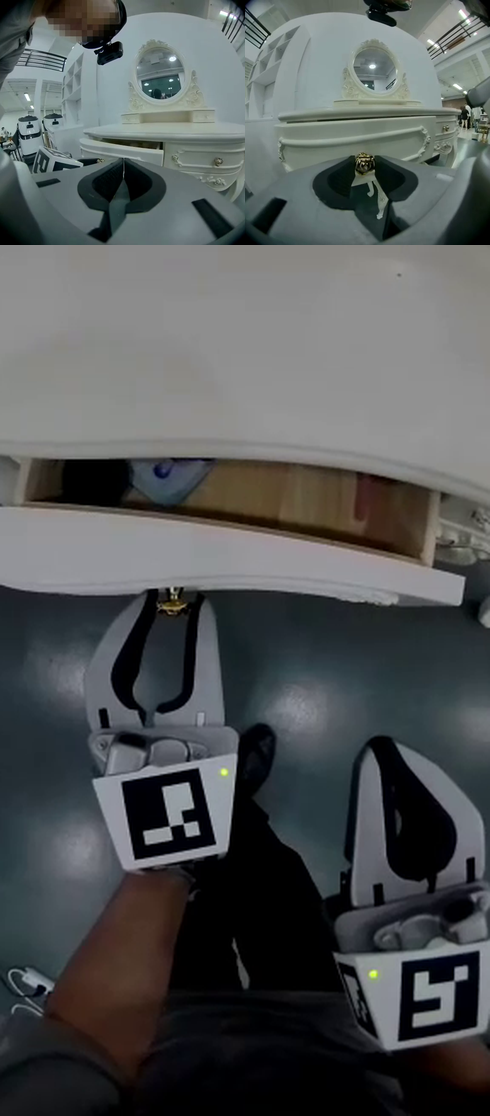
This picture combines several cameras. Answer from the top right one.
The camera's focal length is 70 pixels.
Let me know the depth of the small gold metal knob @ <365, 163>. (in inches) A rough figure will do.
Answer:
about 4 inches
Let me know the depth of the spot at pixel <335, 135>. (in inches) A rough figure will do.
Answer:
about 4 inches
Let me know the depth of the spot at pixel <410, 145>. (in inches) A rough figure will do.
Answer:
about 6 inches
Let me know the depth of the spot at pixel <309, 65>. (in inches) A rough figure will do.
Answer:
about 19 inches
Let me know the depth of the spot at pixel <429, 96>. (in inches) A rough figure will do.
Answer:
about 28 inches
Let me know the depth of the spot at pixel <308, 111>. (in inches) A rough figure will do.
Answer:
about 6 inches
